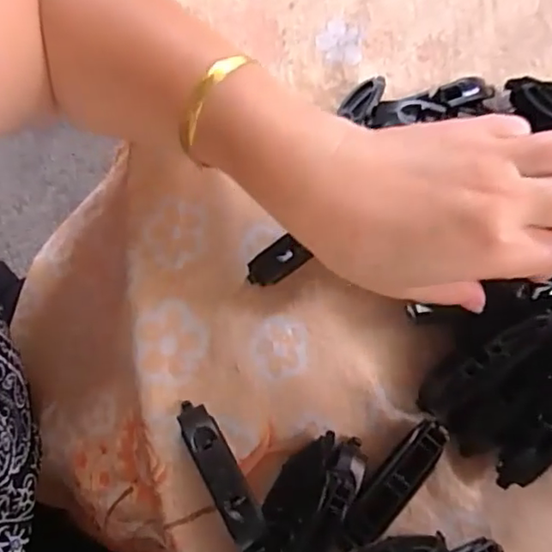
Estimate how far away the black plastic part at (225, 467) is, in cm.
28.8
